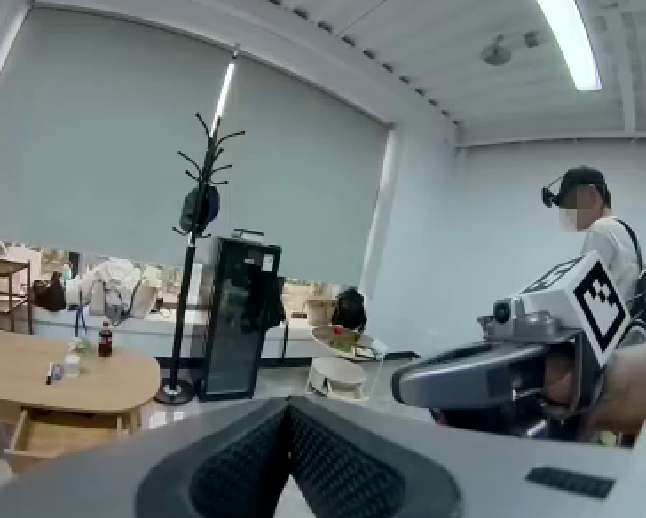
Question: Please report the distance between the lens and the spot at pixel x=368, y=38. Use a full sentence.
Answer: The z-distance from the camera to the spot at pixel x=368, y=38 is 191 centimeters.

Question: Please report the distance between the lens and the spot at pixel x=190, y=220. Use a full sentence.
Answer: The z-distance from the camera to the spot at pixel x=190, y=220 is 143 centimeters.

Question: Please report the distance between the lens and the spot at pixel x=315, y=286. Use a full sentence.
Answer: The z-distance from the camera to the spot at pixel x=315, y=286 is 261 centimeters.

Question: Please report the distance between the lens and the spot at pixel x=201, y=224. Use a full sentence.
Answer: The z-distance from the camera to the spot at pixel x=201, y=224 is 142 centimeters.

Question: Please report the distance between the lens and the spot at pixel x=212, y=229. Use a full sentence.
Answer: The z-distance from the camera to the spot at pixel x=212, y=229 is 191 centimeters.

